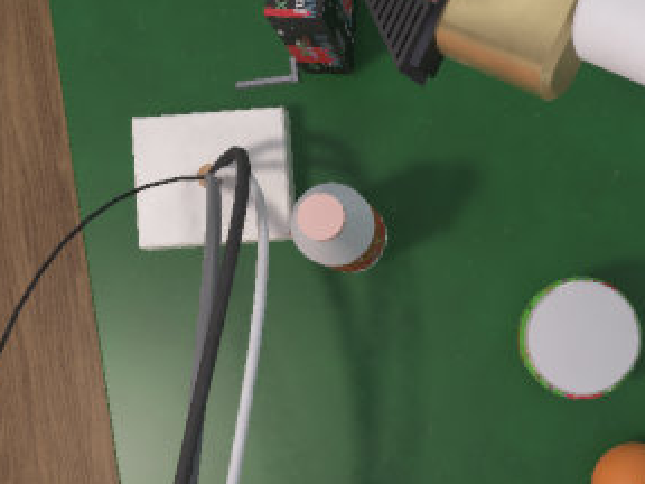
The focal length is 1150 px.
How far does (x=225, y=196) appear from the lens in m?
0.89

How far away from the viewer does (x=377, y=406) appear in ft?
2.93

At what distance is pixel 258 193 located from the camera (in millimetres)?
804

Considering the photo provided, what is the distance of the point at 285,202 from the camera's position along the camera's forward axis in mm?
885

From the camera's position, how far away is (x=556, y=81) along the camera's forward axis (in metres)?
0.50
